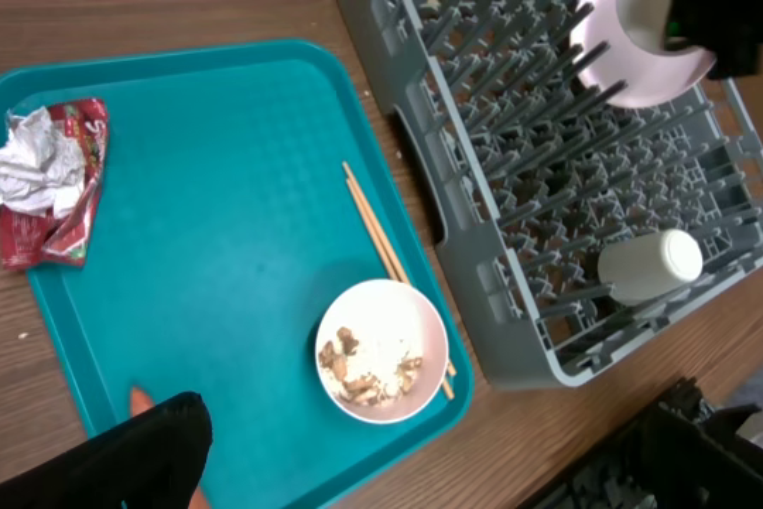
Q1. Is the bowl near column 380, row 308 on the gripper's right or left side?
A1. Left, as far as I can tell.

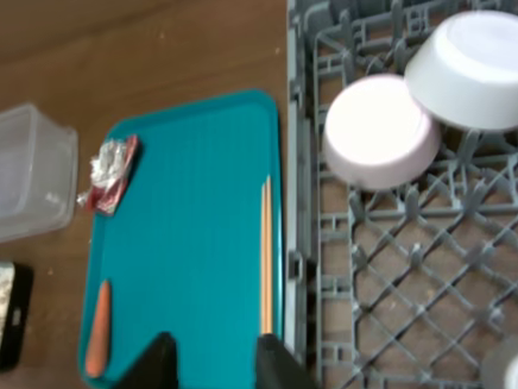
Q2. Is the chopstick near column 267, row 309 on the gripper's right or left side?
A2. Right, as far as I can tell.

